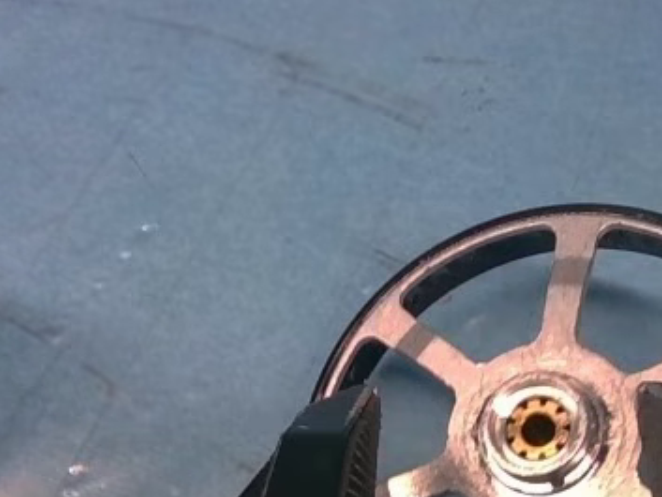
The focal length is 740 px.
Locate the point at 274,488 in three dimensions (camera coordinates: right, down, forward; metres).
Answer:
(-0.006, 0.024, 0.072)

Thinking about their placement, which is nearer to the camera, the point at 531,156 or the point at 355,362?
the point at 355,362

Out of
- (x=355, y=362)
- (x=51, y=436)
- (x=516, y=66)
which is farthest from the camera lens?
(x=516, y=66)

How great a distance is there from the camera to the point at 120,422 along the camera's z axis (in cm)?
15.3

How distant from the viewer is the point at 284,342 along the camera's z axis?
0.159 meters

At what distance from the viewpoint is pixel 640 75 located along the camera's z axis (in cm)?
18.5

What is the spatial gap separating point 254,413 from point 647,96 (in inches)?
4.81

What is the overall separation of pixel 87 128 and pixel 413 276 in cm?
11.3

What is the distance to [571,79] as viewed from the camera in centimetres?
18.9

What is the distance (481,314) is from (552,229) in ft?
0.121

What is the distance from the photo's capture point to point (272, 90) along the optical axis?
7.98 inches

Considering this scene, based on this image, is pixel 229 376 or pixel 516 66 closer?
pixel 229 376

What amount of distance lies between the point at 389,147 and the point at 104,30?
0.310 feet

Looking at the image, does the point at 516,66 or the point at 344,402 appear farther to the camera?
the point at 516,66

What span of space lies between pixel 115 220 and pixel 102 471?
0.203 feet

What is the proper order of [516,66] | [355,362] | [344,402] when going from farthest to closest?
[516,66], [355,362], [344,402]

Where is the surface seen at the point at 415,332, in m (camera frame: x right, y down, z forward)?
(0.014, 0.014, 0.118)

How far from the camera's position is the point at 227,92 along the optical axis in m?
0.205

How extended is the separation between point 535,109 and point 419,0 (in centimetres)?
5.2

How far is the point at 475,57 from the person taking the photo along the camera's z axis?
19.8 cm

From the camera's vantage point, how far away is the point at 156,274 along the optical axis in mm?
173

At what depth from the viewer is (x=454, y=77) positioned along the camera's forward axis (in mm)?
195

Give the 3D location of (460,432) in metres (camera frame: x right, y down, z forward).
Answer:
(0.019, 0.026, 0.104)
